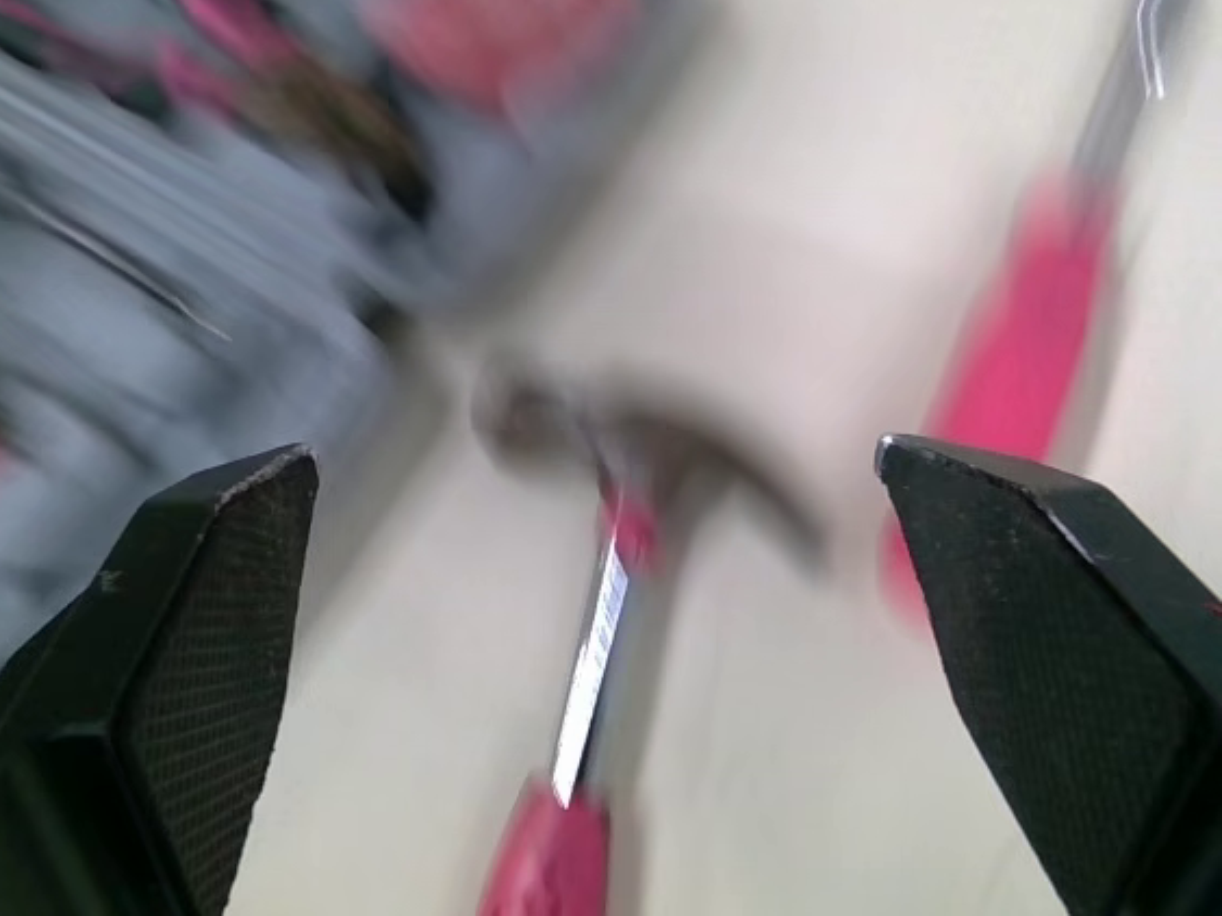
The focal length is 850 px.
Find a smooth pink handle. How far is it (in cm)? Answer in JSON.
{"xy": [554, 851], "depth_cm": 15.8}
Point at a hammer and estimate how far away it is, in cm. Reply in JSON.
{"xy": [665, 465], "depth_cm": 18.4}
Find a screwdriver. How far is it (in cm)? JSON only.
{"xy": [1008, 385], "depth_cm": 16.6}
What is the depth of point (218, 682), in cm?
7.1
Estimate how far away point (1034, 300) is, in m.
0.174
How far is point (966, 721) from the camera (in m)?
0.084
